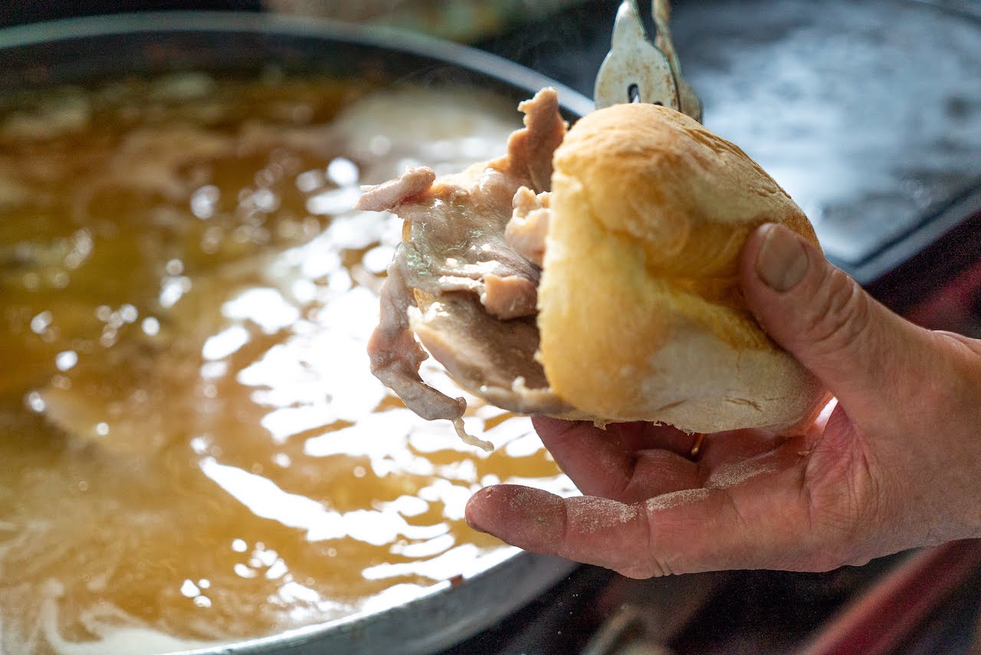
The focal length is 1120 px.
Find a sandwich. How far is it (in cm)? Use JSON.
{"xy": [589, 276], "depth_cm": 26.0}
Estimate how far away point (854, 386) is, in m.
0.292
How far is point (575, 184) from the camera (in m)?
0.263
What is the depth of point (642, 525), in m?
0.316
